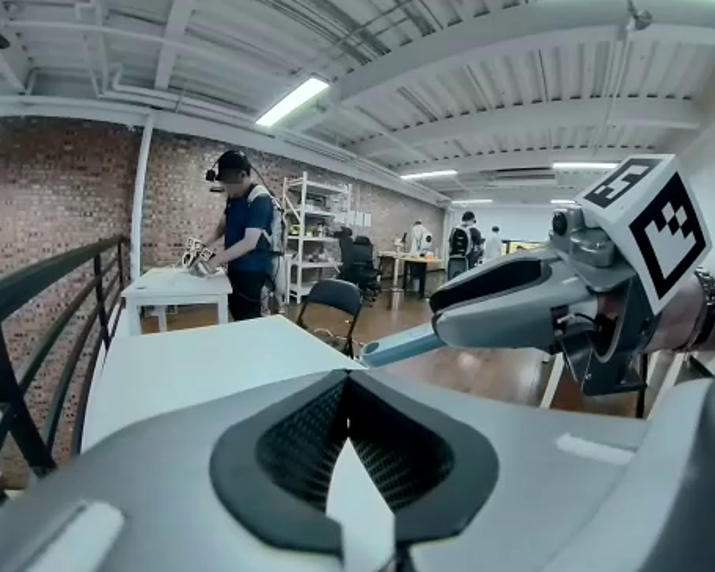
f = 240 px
Measured from the camera, the closer of pixel (234, 198) and the knife at pixel (399, 346) is the knife at pixel (399, 346).
Measured from the camera, the farther of pixel (164, 212) and pixel (359, 47) is pixel (164, 212).
From where the picture was taken, pixel (164, 289) is about 1.03 metres away.
The distance from the camera to pixel (520, 96) is 2.01 metres.
Measured from the camera, pixel (179, 88) is 1.91 metres away.
The estimated depth of pixel (373, 123) from the camera is 2.90 metres.
The distance separating the knife at pixel (399, 346) and pixel (373, 123) is roughly 3.60 metres.
Pixel (359, 47) and pixel (164, 212) are 2.90 metres apart.
